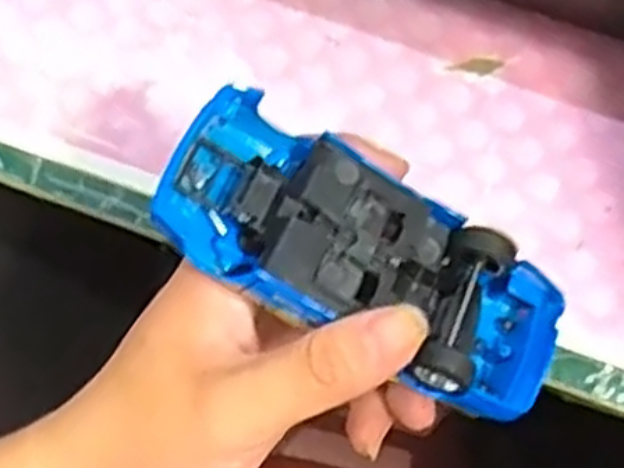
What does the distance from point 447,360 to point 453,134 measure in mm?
141

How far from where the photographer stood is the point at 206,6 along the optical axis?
0.403m

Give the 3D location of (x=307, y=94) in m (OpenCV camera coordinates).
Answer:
(-0.002, -0.058, 0.403)

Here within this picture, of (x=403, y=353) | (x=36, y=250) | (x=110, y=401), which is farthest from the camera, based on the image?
(x=36, y=250)

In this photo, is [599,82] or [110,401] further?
[599,82]

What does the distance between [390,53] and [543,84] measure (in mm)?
64

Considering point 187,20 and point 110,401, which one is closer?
point 110,401

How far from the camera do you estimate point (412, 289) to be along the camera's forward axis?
308 millimetres

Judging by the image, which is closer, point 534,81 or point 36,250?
point 534,81

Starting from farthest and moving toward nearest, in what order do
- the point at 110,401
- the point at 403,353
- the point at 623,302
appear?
the point at 623,302 > the point at 110,401 > the point at 403,353

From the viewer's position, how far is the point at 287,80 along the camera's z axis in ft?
1.319

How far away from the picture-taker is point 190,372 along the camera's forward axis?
0.924 feet

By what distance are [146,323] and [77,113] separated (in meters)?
0.134

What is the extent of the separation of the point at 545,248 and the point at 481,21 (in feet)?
0.322

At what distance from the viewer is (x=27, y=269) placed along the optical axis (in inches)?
19.43

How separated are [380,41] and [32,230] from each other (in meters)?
0.207

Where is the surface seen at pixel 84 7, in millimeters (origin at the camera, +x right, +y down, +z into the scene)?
(-97, -97, 408)

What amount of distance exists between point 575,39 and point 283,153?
0.518 ft

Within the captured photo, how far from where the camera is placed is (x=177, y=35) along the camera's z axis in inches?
15.84

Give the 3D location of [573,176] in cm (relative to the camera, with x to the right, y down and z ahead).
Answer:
(10.6, -2.3, 39.6)

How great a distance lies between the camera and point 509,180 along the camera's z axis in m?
0.397

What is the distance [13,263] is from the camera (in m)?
0.491

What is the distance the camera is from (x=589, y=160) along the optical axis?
0.398 meters
